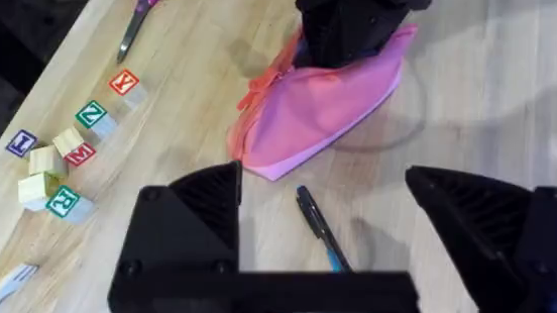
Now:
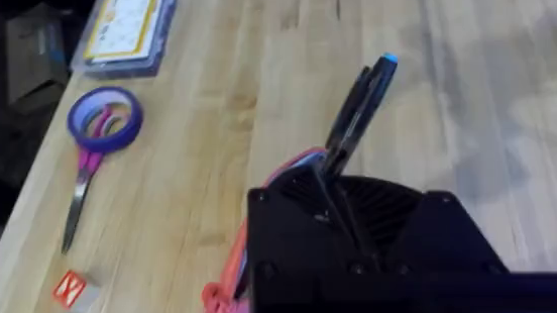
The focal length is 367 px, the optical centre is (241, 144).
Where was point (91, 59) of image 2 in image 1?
out of view
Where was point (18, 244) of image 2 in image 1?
[77, 52]
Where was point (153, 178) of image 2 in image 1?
[207, 18]
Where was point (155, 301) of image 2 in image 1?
[195, 110]
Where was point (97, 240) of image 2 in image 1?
[149, 59]
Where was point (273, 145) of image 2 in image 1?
hidden
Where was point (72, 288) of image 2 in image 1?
[126, 81]
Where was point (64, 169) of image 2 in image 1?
out of view
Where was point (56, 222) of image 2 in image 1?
[112, 40]
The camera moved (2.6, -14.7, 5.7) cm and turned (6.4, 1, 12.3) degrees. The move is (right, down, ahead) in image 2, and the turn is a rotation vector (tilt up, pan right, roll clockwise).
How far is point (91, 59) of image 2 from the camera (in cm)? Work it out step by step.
Match in image 1: out of view, so can't triangulate
Estimated depth ≈ 55.7 cm
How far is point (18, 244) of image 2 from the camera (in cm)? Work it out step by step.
Match in image 1: (77, 52)
Lens distortion: small
With the camera's turn undone = (77, 52) rotated by (-6.4, -1, -12.3) degrees = (61, 131)
Disparity in y = 131 - 244 = -113 px
Pixels from centre = 131 - 144 = -13 px
Depth = (focal length · move down - pixels from centre · move ahead) / disparity = (367 · (-14.7) - (-13) · 5.7) / (-113) = (-5394.9 - (-74.1)) / (-113) = -5320.8 / (-113) = 47.1 cm
